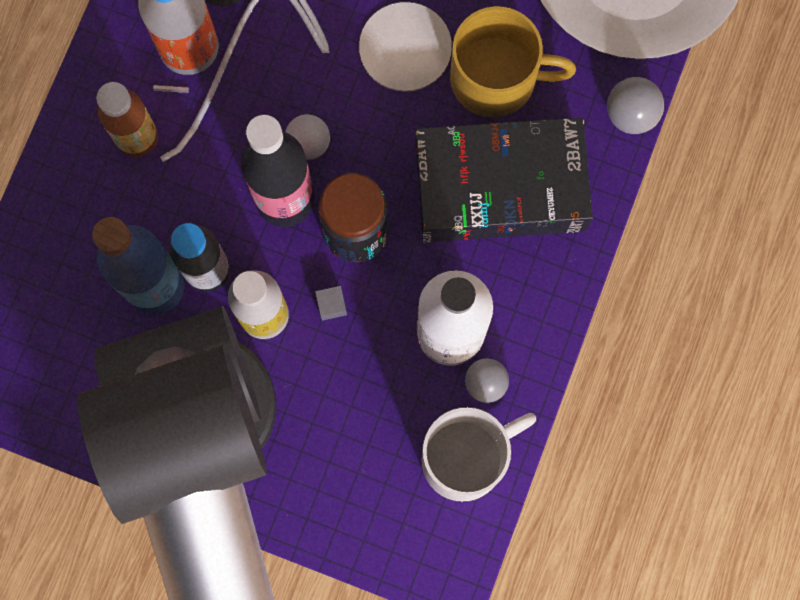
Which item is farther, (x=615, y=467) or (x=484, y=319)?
(x=615, y=467)

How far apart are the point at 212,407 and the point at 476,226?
44.3 cm

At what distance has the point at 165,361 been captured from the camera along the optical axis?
3.914 feet

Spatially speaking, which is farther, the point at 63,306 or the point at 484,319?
the point at 63,306

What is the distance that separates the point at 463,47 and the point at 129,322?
439 millimetres

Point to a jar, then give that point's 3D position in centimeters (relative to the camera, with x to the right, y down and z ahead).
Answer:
(354,217), at (-4.2, -7.7, 137.9)

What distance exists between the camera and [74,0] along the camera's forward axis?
239.7 centimetres

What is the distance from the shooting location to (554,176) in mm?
1448

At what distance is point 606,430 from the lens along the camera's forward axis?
2.271 metres

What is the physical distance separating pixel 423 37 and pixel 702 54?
0.972 m

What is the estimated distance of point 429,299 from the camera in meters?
1.321

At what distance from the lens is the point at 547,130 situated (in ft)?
4.779

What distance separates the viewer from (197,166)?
1511 millimetres

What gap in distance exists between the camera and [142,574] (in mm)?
2233

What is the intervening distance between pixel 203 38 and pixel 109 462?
0.539 meters

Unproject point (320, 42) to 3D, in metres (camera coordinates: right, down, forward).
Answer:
(-0.082, -0.265, 1.529)

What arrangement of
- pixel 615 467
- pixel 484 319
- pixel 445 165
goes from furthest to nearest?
pixel 615 467 → pixel 445 165 → pixel 484 319

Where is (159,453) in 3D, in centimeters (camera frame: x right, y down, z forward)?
(-17.5, 11.1, 107.8)
